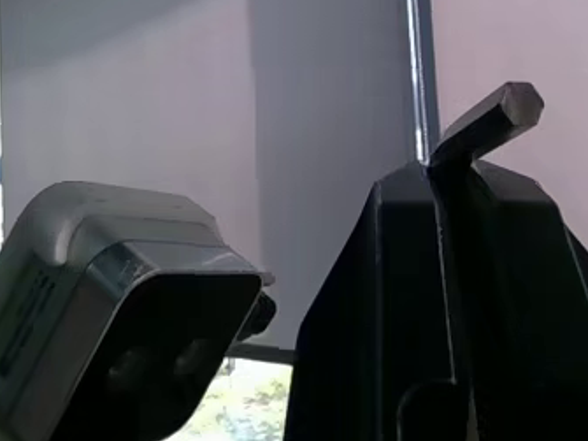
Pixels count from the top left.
**In terms of distance from the camera, does the spot at pixel (x=192, y=262) exceed the spot at pixel (x=559, y=224)? Yes or no?**
Yes

**Could you estimate how far the spot at pixel (x=28, y=285) is from the camera? A rough figure will do. Reply in plain English.**
Looks like 0.12 metres.

**Tell me how far into the scene the spot at pixel (x=411, y=71) sits, measured from the camera. A rough figure will do. Reply in plain English.**
The spot at pixel (x=411, y=71) sits about 0.87 metres away.

**how far is the loose hex key at (x=490, y=123) from the spot at pixel (x=192, y=262) in real life
A rough figure will do. Reply in plain English.**
Roughly 0.06 metres in a straight line.

**How far away from the viewer does the loose hex key at (x=490, y=123) sit? A rough figure will do. Reply in plain English.**
Estimated at 0.08 metres.

**Need the closer of the spot at pixel (x=146, y=338) and the spot at pixel (x=387, y=238) to the camera. Reply in plain English.**
I'd say the spot at pixel (x=387, y=238).

